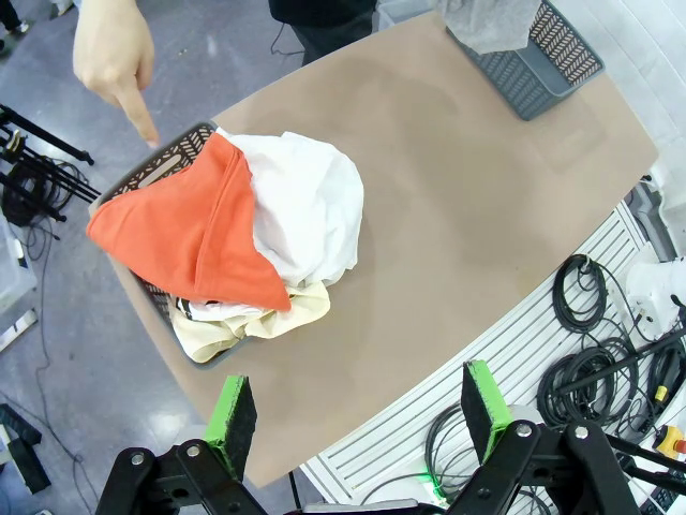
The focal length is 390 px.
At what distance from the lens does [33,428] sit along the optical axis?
128.4cm

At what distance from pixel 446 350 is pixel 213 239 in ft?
1.37

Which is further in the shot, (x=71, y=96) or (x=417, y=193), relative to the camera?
(x=71, y=96)

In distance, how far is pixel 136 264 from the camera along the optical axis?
1.426 ft

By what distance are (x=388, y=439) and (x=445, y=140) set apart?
59.9cm

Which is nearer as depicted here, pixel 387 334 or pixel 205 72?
pixel 387 334

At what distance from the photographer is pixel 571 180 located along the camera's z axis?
2.283ft

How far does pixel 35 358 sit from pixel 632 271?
2283 mm

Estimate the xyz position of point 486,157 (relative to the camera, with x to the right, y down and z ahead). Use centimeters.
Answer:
(27.4, -19.1, 68.6)

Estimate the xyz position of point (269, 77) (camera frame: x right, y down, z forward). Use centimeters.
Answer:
(-32.9, -82.3, 162.6)

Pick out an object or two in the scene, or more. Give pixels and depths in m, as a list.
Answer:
- empty dark grey basket (536, 59): 0.739 m
- orange-red garment (194, 230): 0.444 m

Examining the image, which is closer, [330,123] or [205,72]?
[330,123]

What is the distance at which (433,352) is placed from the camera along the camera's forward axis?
0.62 metres

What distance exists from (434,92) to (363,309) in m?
0.44

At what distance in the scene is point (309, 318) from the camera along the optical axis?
478mm

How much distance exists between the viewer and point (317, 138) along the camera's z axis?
66.9 centimetres

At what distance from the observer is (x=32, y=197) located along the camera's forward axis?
4.043 ft

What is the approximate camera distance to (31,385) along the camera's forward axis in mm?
1332
